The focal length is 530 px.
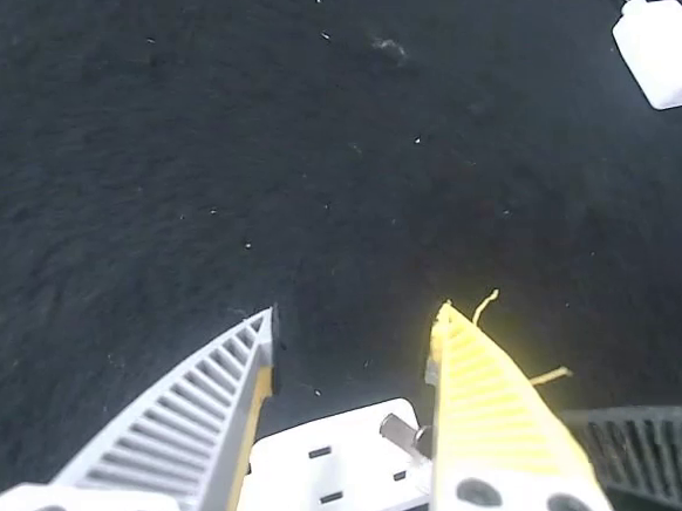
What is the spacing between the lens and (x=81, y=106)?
199 mm

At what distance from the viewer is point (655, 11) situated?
25.9 cm

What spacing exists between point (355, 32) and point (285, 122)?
0.203 feet

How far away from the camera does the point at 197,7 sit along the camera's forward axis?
23.0cm

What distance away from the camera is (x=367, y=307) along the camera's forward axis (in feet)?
0.605

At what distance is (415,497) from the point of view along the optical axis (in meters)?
0.153

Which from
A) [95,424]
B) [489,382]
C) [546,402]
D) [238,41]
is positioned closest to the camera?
[489,382]

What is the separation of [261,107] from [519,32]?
13.4cm

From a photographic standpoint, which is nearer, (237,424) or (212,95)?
(237,424)

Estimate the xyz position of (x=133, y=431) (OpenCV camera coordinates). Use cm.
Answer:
(-3.4, 2.9, 8.7)

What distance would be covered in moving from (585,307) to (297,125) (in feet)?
0.423

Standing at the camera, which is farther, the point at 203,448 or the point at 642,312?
the point at 642,312

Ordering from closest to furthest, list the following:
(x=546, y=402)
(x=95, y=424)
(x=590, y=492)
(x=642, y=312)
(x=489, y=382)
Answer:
(x=590, y=492) → (x=489, y=382) → (x=95, y=424) → (x=546, y=402) → (x=642, y=312)

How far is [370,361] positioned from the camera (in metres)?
0.176

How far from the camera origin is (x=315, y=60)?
0.229 m

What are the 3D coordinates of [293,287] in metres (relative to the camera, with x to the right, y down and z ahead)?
(-0.016, 0.011, 0.183)

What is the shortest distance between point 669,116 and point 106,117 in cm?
24.5

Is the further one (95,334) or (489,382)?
(95,334)

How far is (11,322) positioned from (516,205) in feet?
0.598

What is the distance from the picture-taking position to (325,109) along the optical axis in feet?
0.716

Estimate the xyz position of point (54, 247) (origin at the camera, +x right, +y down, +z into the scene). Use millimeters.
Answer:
(-94, -3, 175)

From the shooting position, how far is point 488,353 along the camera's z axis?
0.358 feet

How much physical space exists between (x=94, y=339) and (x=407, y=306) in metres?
0.102
